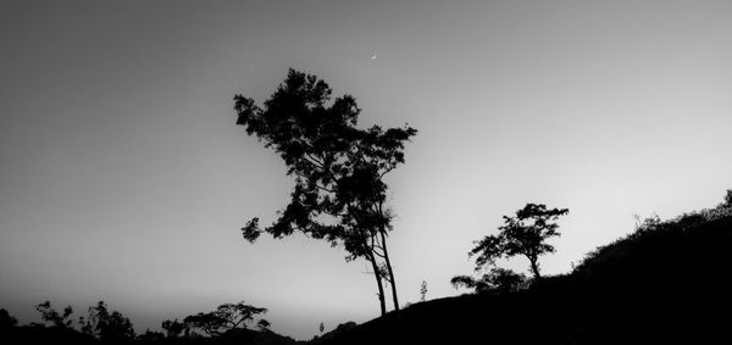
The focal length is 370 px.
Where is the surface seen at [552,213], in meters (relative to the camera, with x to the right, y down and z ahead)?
(21.28, 4.74, 42.69)

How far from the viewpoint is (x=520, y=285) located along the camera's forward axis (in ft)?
150

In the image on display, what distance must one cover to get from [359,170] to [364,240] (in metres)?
4.54

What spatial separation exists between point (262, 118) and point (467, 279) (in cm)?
3689

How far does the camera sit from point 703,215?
20.4 metres

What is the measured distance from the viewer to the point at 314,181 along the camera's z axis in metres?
24.8

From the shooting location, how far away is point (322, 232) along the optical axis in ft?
80.3

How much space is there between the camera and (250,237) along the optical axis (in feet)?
78.6

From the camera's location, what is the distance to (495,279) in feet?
153

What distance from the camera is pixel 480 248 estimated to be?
45.6 metres

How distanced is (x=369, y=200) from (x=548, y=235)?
93.9 feet

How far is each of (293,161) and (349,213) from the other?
5.08m

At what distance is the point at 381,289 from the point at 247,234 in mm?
9249

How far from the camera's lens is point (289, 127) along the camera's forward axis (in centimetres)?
2436

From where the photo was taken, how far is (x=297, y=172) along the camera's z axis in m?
25.1

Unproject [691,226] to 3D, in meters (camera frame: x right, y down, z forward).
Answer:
(14.54, 2.40, 16.69)

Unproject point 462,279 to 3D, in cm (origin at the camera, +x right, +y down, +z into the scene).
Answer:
(1291, 1429, 4966)
